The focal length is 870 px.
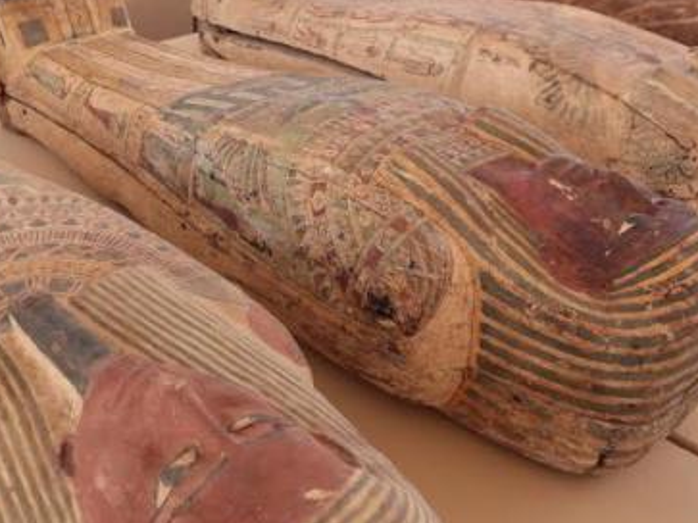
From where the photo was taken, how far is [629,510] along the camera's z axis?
1317mm

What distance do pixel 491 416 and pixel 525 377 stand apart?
0.11 meters

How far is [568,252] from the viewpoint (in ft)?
3.81

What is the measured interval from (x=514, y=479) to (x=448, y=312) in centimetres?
30

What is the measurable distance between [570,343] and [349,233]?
34 centimetres

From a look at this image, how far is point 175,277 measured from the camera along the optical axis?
1.09 m

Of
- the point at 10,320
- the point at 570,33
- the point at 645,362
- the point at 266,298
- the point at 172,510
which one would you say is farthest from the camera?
the point at 570,33

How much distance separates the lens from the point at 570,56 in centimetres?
178

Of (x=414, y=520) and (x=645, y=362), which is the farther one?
(x=645, y=362)

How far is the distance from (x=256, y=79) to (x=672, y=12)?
1133mm

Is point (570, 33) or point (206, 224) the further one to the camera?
point (570, 33)

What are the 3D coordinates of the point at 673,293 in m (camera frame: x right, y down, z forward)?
(0.40, 0.04, 1.15)

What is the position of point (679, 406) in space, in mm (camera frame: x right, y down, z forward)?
(442, 199, 1241)

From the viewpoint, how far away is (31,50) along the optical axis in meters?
1.85

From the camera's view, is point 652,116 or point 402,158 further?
point 652,116

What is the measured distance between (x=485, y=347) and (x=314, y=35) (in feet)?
3.55

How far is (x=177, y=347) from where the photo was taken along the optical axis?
0.92m

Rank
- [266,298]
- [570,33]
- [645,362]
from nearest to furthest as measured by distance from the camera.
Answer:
1. [645,362]
2. [266,298]
3. [570,33]

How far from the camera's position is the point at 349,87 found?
5.02ft

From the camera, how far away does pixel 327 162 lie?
1.32 m

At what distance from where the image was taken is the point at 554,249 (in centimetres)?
117

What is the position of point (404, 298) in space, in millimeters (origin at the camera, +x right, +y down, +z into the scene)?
(72, 53, 1229)

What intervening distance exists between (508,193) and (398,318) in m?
0.23
